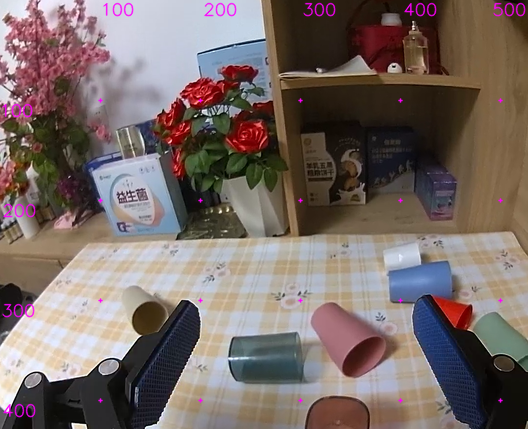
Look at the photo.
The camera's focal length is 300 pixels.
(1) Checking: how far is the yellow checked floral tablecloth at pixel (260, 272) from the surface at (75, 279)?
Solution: 20.3 inches.
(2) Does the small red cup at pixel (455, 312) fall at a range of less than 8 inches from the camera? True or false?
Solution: False.
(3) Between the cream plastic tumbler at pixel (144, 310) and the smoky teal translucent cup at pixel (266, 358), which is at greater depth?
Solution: The cream plastic tumbler.
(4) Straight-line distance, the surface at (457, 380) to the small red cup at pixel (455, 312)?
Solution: 14.2 inches.
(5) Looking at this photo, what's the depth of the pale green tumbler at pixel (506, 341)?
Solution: 10.5 inches.
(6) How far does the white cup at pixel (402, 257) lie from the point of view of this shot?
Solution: 19.4 inches.
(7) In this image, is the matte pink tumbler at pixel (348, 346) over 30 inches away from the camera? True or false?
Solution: False.
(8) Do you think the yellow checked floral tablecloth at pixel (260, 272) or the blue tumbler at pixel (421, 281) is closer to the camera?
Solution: The blue tumbler.
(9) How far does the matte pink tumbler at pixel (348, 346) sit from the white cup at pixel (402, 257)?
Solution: 9.1 inches.
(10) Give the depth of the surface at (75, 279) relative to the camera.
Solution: 27.1 inches.
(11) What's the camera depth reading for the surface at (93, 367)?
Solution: 16.8 inches.
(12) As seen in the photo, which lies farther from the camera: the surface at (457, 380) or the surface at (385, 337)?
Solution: The surface at (385, 337).
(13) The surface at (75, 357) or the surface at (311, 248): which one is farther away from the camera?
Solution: The surface at (311, 248).
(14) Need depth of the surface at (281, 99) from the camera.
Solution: 21.9 inches.
